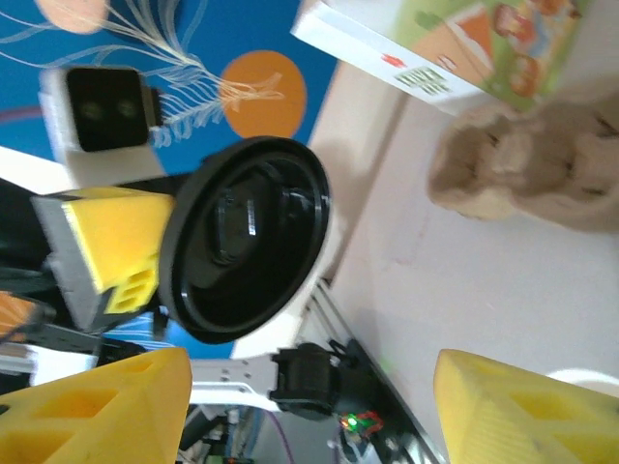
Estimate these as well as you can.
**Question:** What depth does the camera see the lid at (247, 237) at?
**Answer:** about 6.8 in

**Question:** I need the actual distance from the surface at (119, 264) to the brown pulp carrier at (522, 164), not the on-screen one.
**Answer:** about 12.2 in

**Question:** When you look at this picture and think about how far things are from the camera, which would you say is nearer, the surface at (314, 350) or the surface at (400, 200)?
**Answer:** the surface at (314, 350)

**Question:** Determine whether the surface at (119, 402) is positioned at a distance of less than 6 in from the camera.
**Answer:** yes

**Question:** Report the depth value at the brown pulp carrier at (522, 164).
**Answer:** about 12.3 in

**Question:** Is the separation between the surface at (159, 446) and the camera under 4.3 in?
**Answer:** yes

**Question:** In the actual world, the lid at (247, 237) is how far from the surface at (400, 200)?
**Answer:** about 19.1 in

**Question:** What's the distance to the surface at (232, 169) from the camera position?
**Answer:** about 5.1 in

